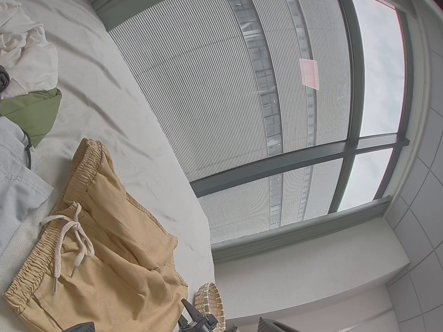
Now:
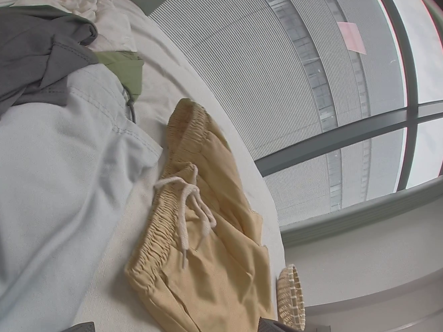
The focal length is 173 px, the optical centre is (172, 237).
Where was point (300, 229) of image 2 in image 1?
[235, 245]
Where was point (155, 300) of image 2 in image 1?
[26, 316]
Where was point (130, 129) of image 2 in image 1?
[21, 176]
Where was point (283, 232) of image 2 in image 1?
[217, 249]
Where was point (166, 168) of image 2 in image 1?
[57, 204]
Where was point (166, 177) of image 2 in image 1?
[54, 213]
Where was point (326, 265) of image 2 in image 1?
[257, 278]
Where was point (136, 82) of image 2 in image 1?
[44, 123]
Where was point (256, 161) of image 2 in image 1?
[194, 182]
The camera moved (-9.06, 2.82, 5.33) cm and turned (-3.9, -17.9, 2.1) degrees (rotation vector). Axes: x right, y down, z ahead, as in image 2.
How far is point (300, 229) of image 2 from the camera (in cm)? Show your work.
Match in image 1: (235, 245)
Lens distortion: too large to triangulate
Estimated depth ≈ 156.1 cm
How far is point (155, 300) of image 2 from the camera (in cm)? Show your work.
Match in image 1: (26, 316)
Lens distortion: too large to triangulate
Estimated depth ≈ 13.4 cm
